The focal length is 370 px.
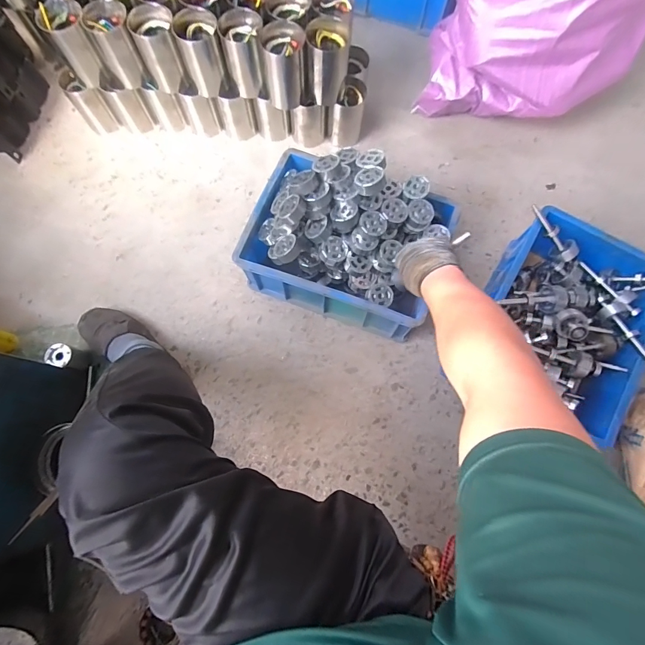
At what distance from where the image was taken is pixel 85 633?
67.5cm

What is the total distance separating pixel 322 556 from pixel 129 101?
1049mm

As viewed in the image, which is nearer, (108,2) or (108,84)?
(108,2)

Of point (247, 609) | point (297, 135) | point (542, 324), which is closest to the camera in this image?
point (247, 609)

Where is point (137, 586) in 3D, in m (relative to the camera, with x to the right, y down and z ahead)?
(-0.169, 0.241, 0.329)

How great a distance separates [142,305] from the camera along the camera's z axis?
2.822 ft

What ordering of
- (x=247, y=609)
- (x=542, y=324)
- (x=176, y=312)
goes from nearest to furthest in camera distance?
(x=247, y=609) < (x=542, y=324) < (x=176, y=312)

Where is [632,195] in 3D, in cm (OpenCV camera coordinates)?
(76.0, -30.9, 94.0)

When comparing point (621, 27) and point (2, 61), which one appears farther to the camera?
point (2, 61)

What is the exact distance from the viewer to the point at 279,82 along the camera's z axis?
0.819 meters

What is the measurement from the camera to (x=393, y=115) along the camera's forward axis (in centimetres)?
101.3

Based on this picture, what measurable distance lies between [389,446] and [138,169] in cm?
91.4

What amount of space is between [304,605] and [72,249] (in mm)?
909

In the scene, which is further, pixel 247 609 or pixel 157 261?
pixel 157 261

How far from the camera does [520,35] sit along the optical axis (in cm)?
77.9

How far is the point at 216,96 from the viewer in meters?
0.882

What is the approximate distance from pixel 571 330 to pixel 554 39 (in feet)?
1.916

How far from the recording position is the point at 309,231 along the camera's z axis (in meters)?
0.711

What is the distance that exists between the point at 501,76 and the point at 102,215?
3.246ft

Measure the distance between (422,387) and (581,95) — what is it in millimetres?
784

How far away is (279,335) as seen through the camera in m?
0.848

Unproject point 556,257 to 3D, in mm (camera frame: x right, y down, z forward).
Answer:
(486, -134, 789)

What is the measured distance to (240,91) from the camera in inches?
34.26
